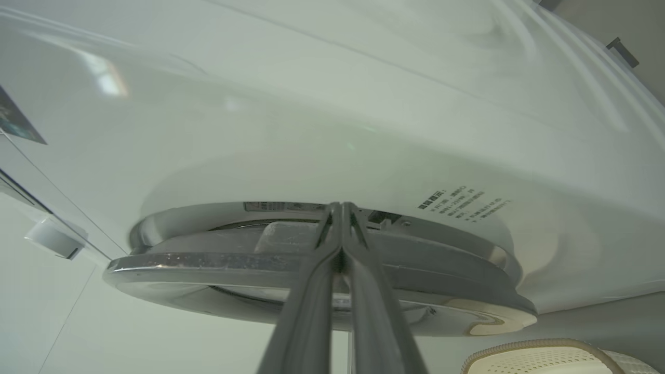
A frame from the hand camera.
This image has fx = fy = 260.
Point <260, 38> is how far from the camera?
About 11.2 cm.
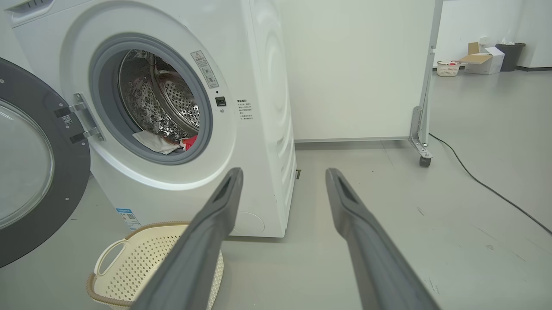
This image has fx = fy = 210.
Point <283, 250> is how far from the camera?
About 63.1 cm.
